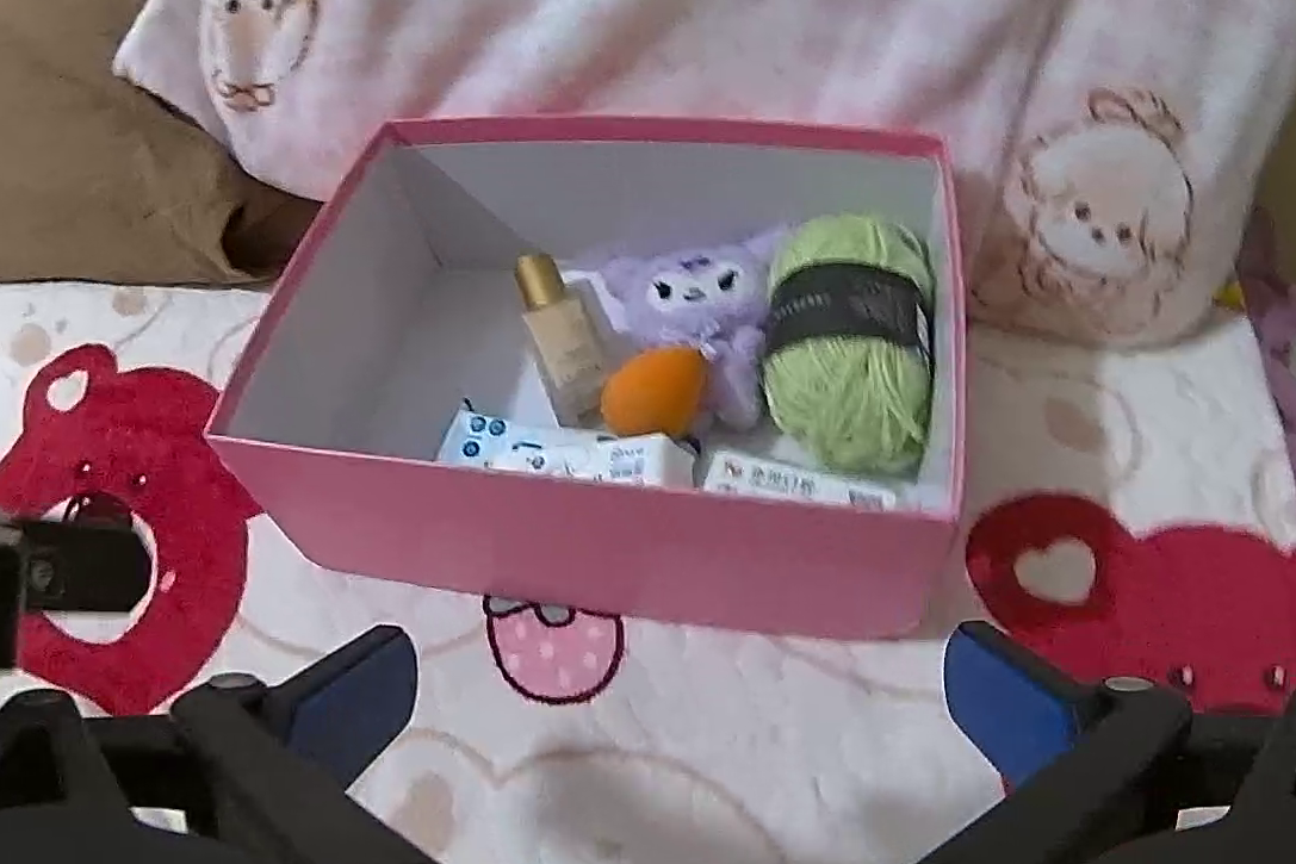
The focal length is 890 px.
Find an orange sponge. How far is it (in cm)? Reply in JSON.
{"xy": [650, 391], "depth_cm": 38.7}
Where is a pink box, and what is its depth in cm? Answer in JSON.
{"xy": [595, 533], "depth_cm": 32.1}
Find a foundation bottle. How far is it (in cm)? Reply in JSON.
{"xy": [559, 336], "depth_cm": 43.1}
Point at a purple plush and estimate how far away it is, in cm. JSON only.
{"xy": [689, 308], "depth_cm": 43.0}
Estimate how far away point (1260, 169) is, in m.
0.38
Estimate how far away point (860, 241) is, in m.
0.40
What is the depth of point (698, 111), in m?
0.45
